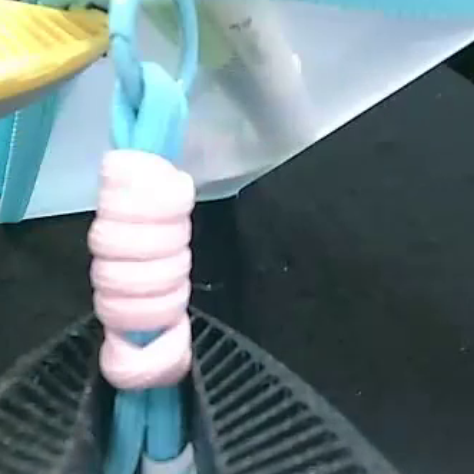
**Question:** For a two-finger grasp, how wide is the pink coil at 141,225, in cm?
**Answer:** 1.6 cm

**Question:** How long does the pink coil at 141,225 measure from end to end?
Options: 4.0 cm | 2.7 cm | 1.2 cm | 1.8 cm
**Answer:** 4.0 cm

